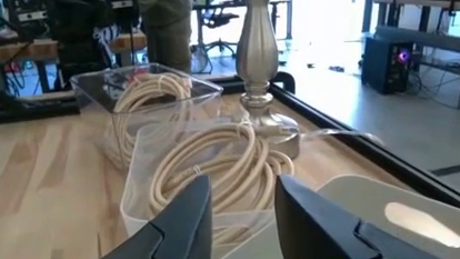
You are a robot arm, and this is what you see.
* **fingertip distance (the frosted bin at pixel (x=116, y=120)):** 0.355 m
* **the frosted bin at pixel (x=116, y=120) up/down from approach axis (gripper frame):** down 0.081 m
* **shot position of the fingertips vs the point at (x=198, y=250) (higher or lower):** higher
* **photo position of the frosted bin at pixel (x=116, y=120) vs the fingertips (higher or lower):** higher
